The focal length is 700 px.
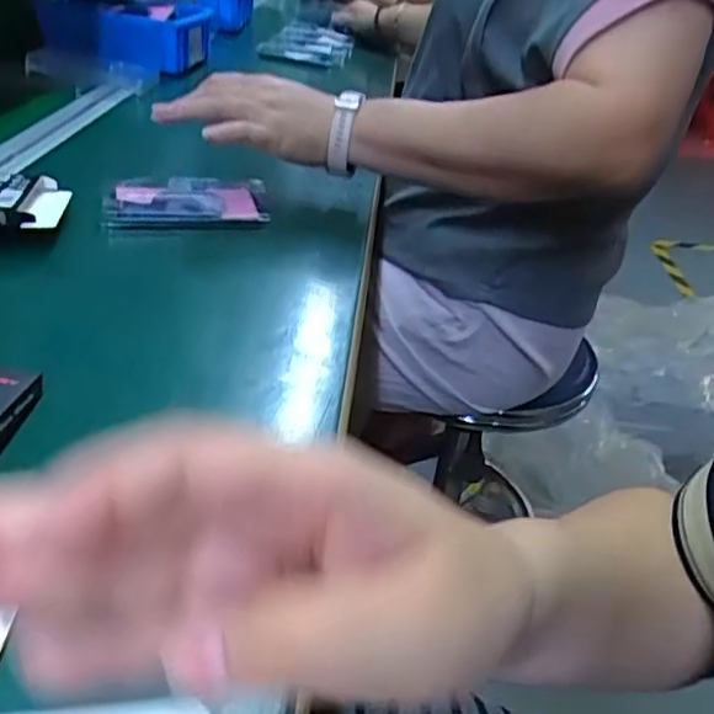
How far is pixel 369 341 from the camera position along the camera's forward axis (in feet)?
2.433

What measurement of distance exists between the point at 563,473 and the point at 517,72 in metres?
0.638

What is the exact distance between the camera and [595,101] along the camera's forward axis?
0.535 m

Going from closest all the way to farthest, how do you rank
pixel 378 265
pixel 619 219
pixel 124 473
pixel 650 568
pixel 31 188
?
pixel 124 473
pixel 650 568
pixel 31 188
pixel 619 219
pixel 378 265

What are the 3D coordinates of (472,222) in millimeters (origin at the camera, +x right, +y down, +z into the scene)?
(115, -135, 697)

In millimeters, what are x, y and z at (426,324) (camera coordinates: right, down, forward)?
(71, -33, 714)

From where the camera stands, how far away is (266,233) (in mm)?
540

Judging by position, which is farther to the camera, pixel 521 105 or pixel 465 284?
pixel 465 284

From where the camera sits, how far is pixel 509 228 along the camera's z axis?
69.6 centimetres

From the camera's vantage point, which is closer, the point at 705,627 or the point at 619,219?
the point at 705,627

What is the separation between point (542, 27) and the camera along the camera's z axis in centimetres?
55.6

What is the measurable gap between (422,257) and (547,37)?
230 millimetres

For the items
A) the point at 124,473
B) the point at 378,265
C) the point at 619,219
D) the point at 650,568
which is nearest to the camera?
the point at 124,473

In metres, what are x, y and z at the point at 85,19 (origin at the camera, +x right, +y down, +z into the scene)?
(-0.355, -0.441, 0.909)

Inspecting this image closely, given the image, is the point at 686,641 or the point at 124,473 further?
the point at 686,641

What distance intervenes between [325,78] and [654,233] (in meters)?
1.799

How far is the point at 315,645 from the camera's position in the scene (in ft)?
0.511

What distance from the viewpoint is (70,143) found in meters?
0.782

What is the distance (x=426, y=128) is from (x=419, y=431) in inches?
24.07

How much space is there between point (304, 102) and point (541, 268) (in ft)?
0.936

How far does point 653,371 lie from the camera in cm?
128.9

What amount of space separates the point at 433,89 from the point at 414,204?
15.4cm

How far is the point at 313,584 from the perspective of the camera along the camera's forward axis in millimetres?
160
